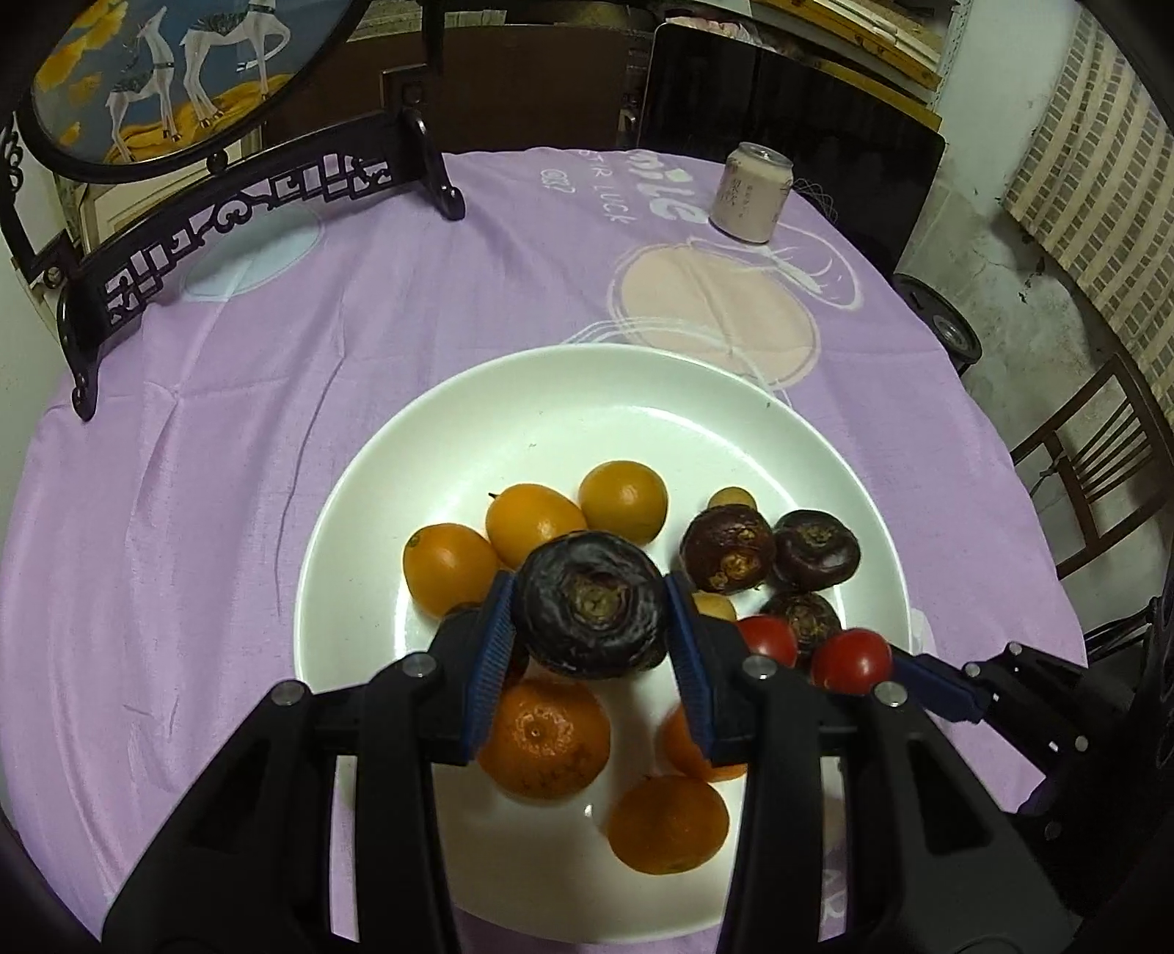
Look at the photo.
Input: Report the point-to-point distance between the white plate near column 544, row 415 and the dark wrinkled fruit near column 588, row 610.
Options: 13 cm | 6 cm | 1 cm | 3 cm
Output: 13 cm
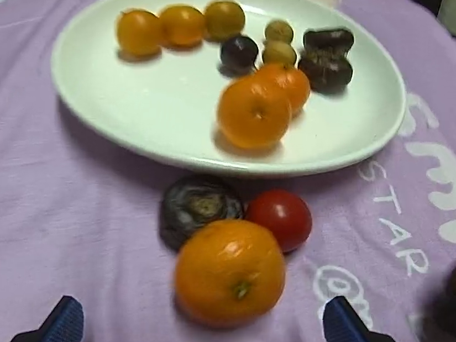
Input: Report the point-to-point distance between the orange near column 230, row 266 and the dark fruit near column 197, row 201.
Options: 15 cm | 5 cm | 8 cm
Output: 5 cm
